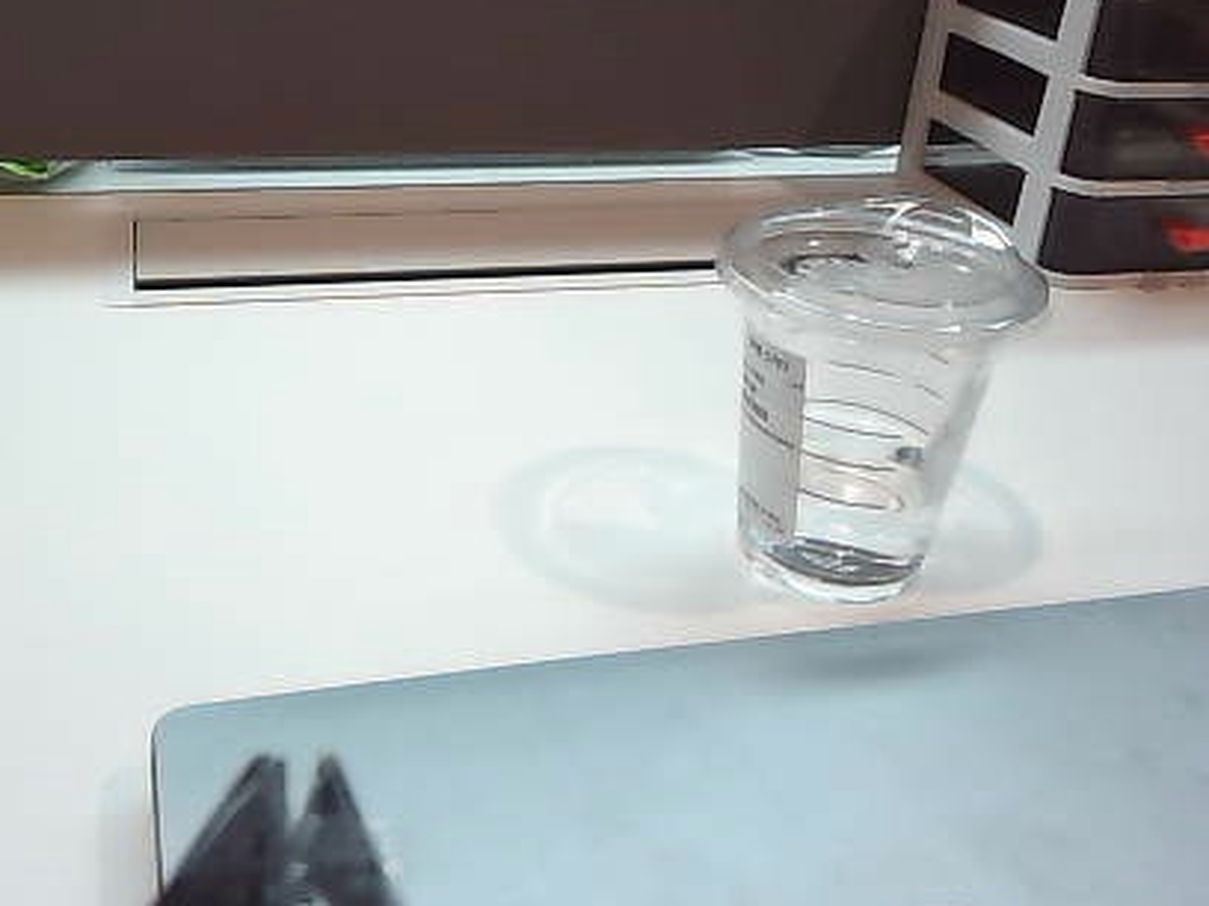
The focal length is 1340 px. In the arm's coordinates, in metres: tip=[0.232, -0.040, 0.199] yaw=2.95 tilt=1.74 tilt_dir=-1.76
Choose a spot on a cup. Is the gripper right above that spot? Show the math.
Cup: pixel (875, 404)
Going straight down, the gripper lands: below the image
Offset right in the image ≈ 0.138 m
Offset up in the image ≈ 0.280 m
Image right, in the arm's axes = (cos(yaw), sin(yaw)) = (cos(2.95), sin(2.95)) = (-0.982, 0.190)
Image up, in the arm's axes = (-sin(yaw), cos(yaw)) = (-0.190, -0.982)
Move = offset right * image right + offset up * image up = 0.138 * (-0.982, 0.190) + 0.280 * (-0.190, -0.982) = (-0.189, -0.249) m
Goal = tip + move = (0.232, -0.040) + (-0.189, -0.249) = (0.043, -0.289) m
Length of the move = sqrt((-0.189)^2 + (-0.249)^2) = 0.313 m
Lined up (within 0.02 m)? 0.313 >= 0.02, so no
